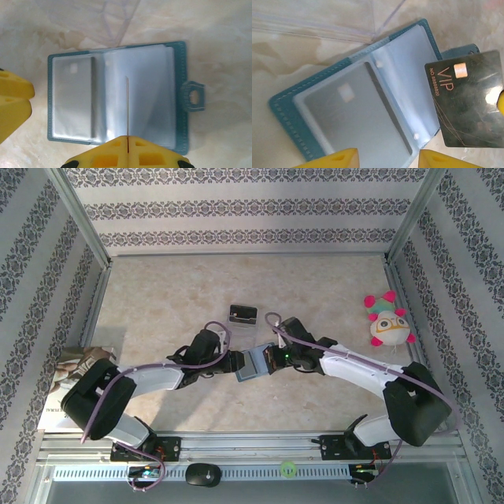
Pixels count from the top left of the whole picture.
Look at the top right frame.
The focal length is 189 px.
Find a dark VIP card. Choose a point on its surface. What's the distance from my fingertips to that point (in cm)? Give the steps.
Where the fingertips would meet: at (389, 158), depth ~ 9.4 cm
Dark VIP card: at (467, 99), depth ~ 14.9 cm
Forward = object depth - fingertip depth = 14.9 - 9.4 = 5.5 cm
Right of the fingertips ~ 6.3 cm
Down from the fingertips ~ -2.6 cm
Distance = sqrt(forward**2 + right**2 + down**2) = sqrt(5.5**2 + 6.3**2 + (-2.6)**2) = 8.8 cm
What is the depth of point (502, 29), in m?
0.334
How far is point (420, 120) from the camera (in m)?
0.167
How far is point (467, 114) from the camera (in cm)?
15.4
